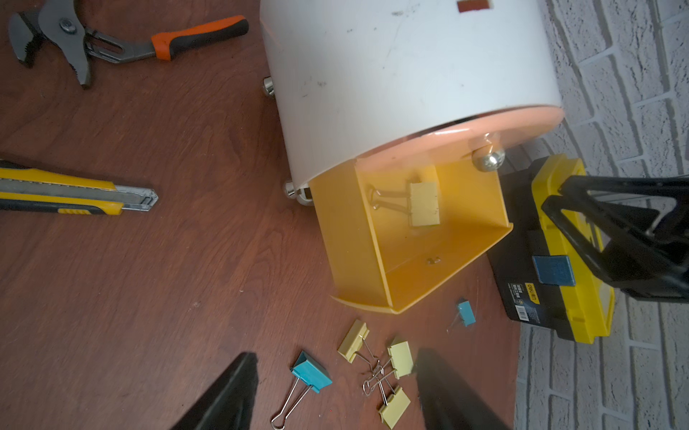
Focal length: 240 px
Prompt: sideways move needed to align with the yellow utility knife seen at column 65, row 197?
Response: Left 22.3 centimeters

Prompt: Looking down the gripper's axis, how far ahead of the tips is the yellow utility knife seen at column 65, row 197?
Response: 12.1 centimeters

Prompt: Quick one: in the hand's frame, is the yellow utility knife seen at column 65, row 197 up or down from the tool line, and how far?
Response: Up 1.5 centimeters

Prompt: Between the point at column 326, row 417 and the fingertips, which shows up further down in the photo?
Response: The point at column 326, row 417

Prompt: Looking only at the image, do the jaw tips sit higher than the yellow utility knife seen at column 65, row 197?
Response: No

